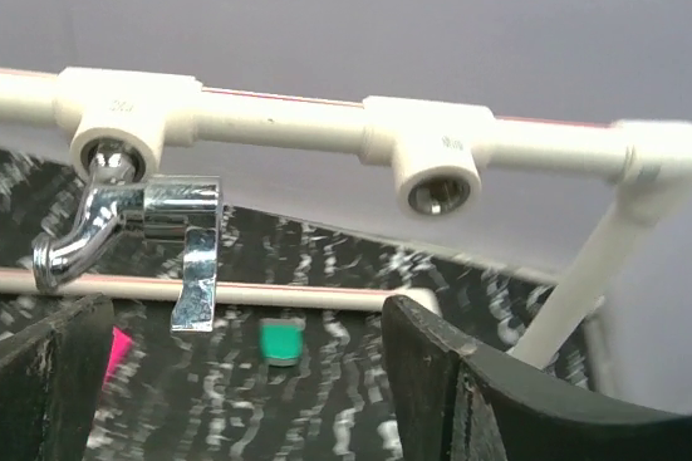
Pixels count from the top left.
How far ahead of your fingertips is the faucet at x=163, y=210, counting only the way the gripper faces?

Still 5.3 cm.

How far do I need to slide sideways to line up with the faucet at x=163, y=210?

Around 3.1 cm left.

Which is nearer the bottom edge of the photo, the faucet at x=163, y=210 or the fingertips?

The fingertips are closer to the bottom edge than the faucet at x=163, y=210.

